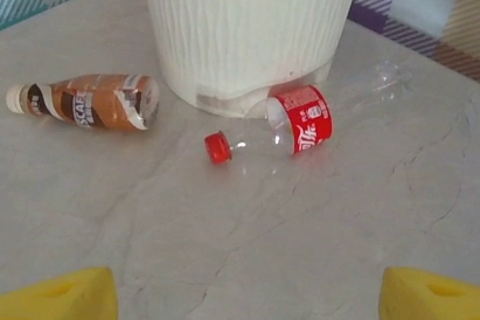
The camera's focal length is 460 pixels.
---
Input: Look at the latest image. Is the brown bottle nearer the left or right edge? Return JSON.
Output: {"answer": "left"}
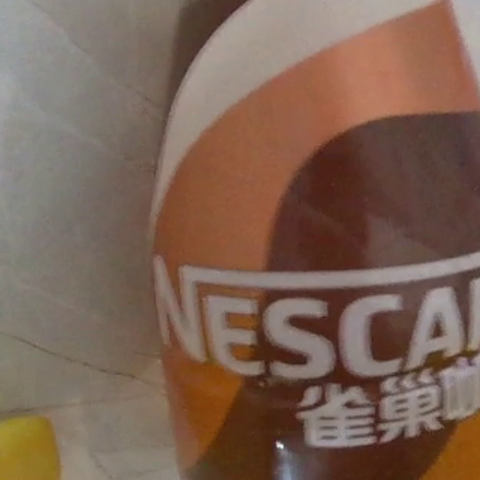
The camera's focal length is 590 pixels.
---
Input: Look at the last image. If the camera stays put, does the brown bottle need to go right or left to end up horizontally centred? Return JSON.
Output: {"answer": "left"}
